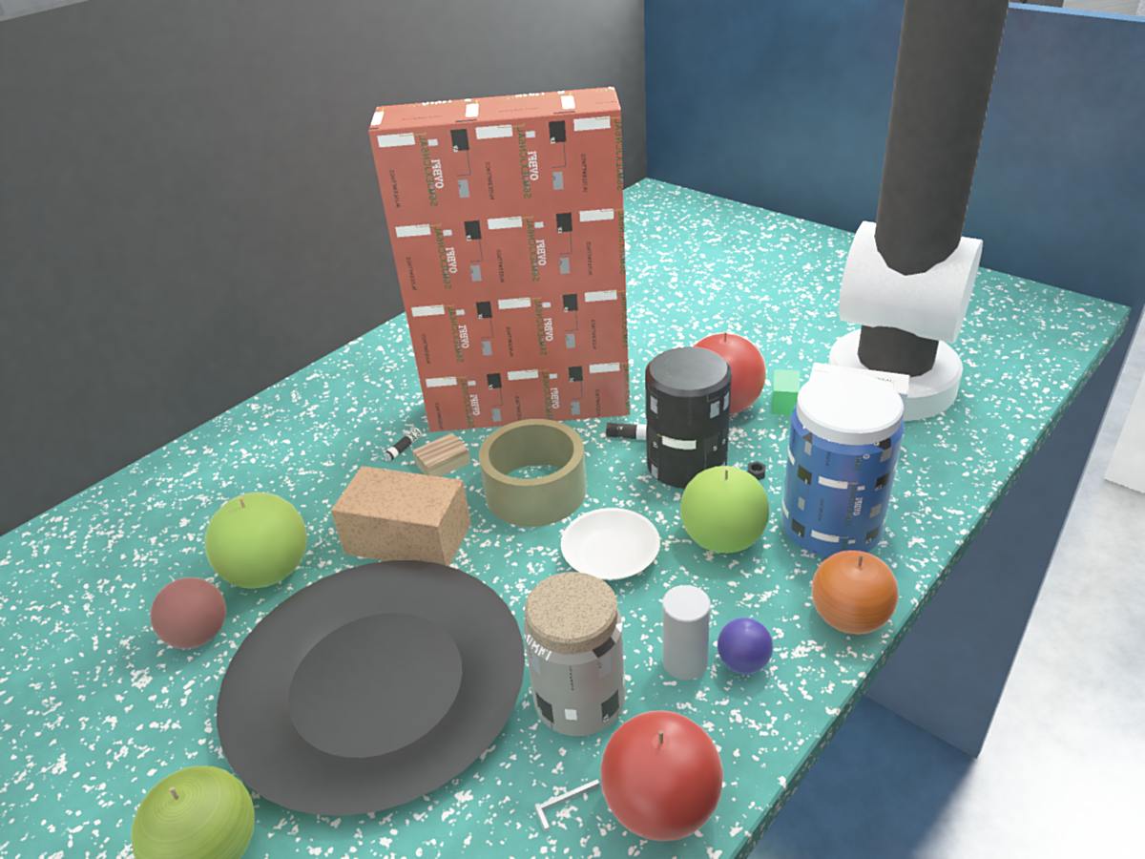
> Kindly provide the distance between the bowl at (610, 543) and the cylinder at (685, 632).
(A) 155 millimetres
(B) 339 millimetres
A
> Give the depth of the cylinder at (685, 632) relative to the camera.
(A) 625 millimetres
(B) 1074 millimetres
A
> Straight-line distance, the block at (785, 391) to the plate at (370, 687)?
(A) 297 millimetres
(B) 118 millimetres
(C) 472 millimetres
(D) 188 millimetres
C
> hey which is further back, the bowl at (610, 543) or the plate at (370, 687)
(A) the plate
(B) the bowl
B
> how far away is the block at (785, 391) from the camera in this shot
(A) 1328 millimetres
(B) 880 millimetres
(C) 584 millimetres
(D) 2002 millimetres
B
